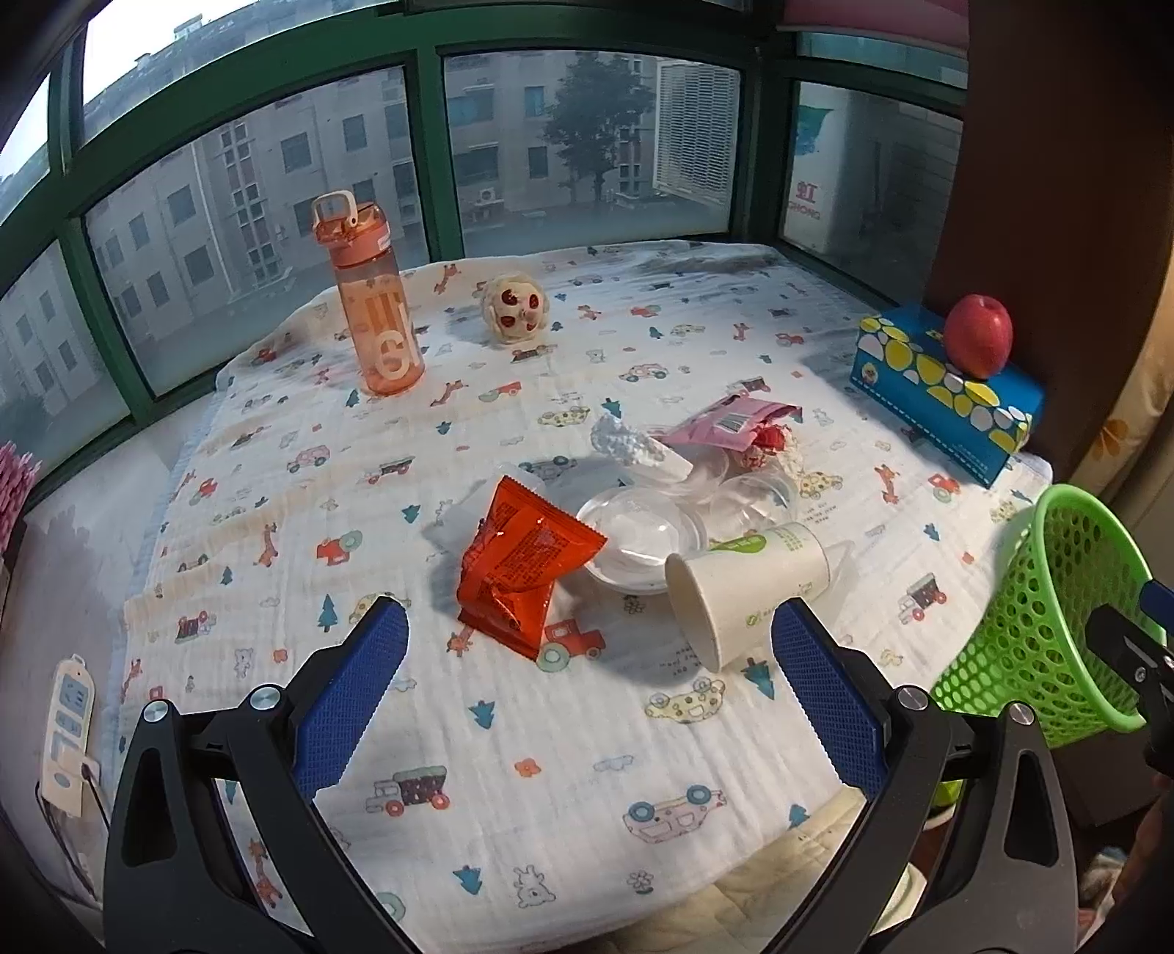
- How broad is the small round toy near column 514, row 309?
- 7.5 cm
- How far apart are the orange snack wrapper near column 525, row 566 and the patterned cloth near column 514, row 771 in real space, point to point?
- 12.7 cm
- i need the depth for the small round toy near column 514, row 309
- 49.4 cm
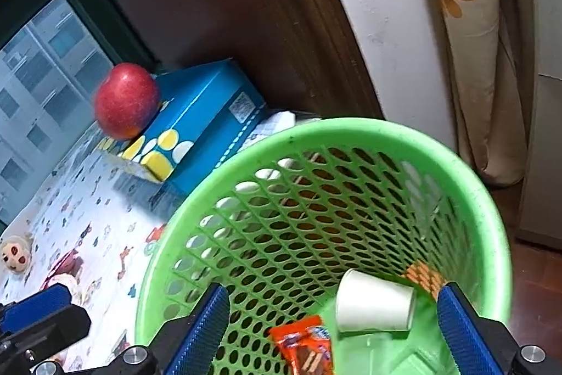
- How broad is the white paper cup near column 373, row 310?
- 8.8 cm
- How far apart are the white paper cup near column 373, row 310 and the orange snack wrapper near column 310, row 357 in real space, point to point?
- 9.3 cm
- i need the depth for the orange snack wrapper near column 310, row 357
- 36.3 cm
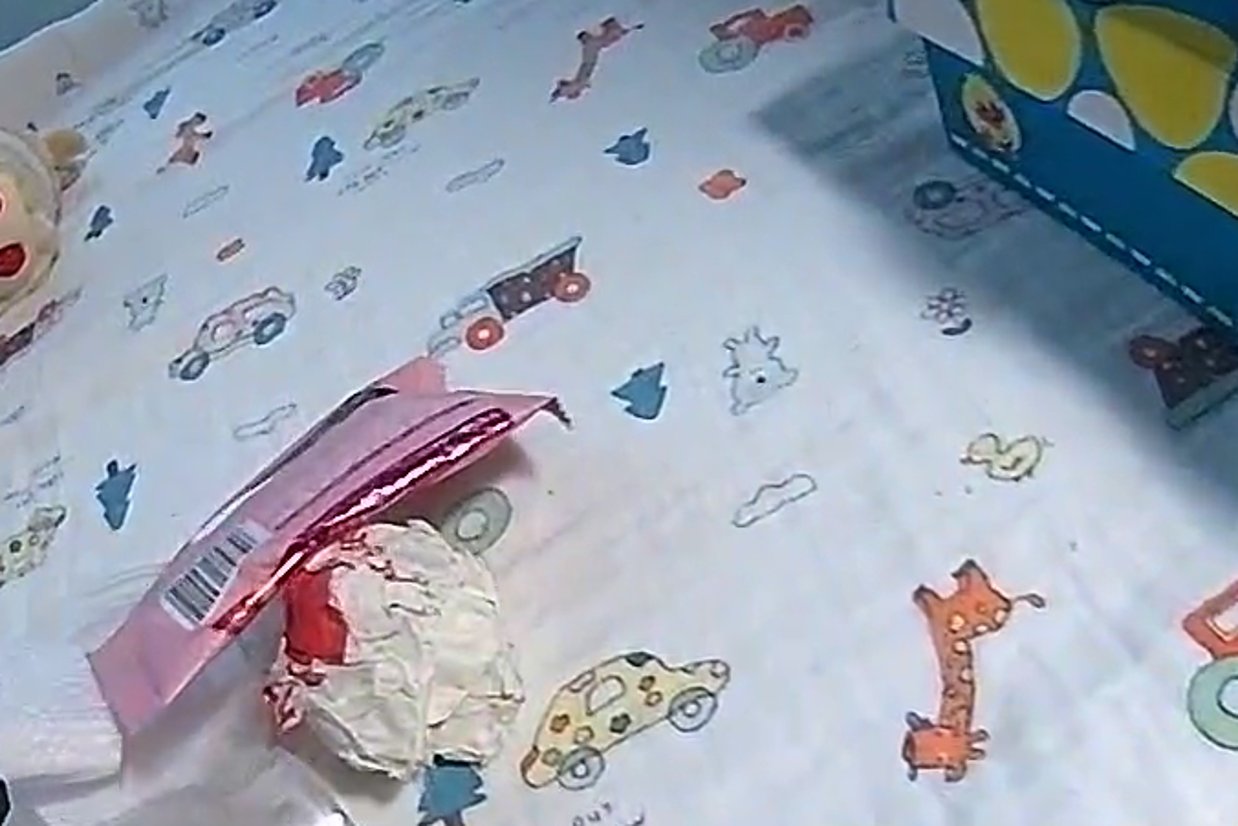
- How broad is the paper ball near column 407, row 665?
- 5.1 cm
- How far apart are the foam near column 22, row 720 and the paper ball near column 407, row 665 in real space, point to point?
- 10.2 cm
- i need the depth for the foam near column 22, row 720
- 25.1 cm
